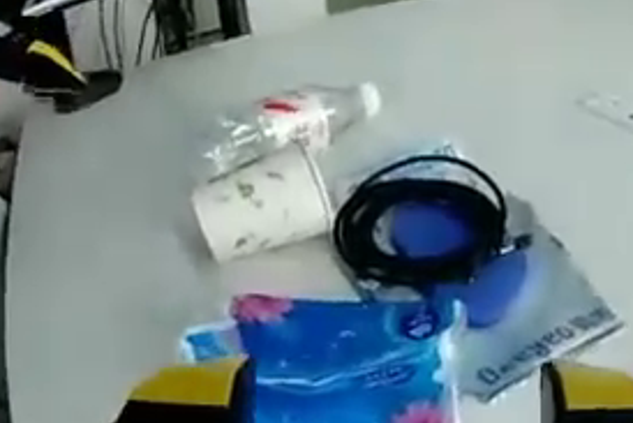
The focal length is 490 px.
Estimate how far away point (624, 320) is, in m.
0.27
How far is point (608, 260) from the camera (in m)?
0.31
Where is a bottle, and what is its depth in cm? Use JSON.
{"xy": [308, 116], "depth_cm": 39.8}
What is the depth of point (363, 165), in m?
0.42
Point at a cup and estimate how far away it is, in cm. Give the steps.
Location: (271, 204)
Endpoints: (203, 235), (321, 182)
Size in pixels = √((321 − 203)² + (235 − 182)²) = 129 px
Physical size ≈ 8.2 cm
Distance from the camera = focal length × physical size ÷ size in pixels = 490 × 8.2 ÷ 129 = 31.1 cm
